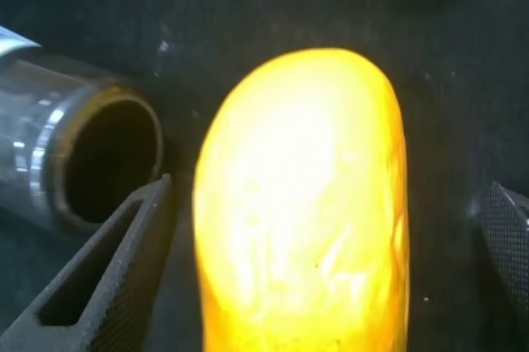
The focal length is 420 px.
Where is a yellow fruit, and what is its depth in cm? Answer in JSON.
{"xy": [301, 230], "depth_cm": 9.5}
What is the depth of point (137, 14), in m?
0.15
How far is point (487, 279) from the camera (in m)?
0.14
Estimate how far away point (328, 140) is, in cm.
9.7
